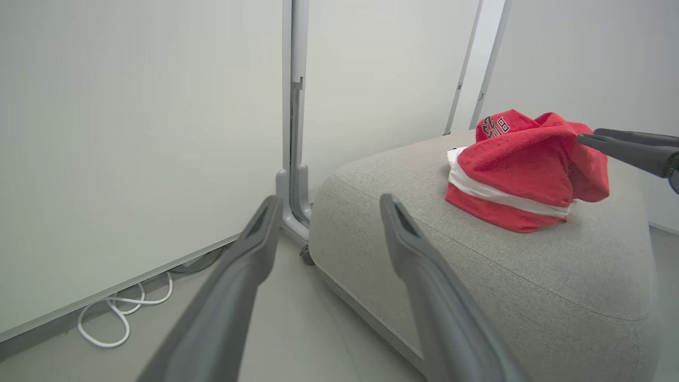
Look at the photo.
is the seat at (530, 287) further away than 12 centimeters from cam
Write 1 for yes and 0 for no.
1

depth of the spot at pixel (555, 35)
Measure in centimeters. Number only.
101.5

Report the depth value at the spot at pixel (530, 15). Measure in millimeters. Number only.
1059

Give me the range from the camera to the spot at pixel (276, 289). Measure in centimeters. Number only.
67.4

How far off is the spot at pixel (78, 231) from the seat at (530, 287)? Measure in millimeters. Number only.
744

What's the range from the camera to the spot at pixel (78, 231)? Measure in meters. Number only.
0.466

